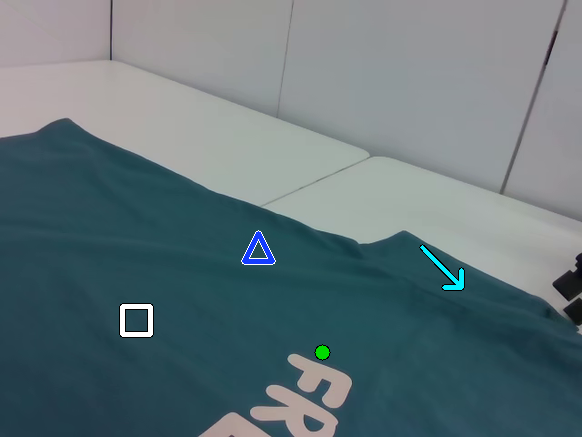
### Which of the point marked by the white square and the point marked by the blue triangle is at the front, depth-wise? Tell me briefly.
Looks like the point marked by the white square.

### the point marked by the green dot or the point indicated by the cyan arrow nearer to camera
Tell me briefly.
the point marked by the green dot

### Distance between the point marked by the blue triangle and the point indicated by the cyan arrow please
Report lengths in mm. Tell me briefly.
roughly 189 millimetres

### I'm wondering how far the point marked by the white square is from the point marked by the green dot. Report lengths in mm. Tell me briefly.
About 134 millimetres, straight-line.

